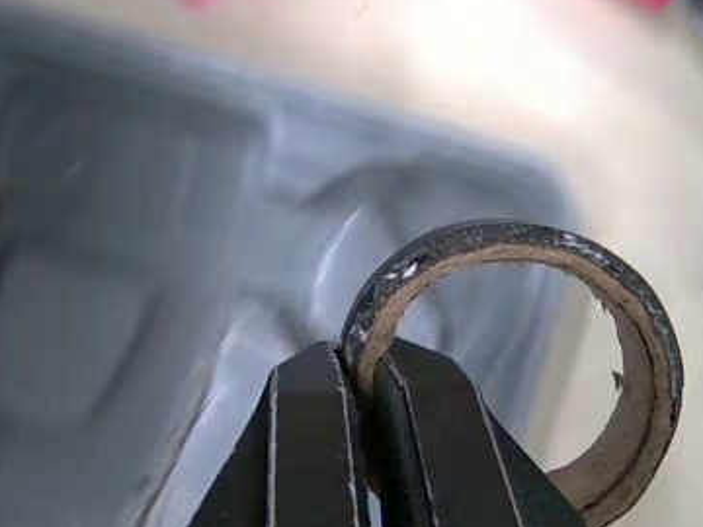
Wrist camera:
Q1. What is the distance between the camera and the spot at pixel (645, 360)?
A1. Depth: 0.090 metres.

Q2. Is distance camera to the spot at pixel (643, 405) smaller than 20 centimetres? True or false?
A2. true

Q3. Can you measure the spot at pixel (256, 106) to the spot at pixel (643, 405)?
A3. Somewhere around 0.083 metres.

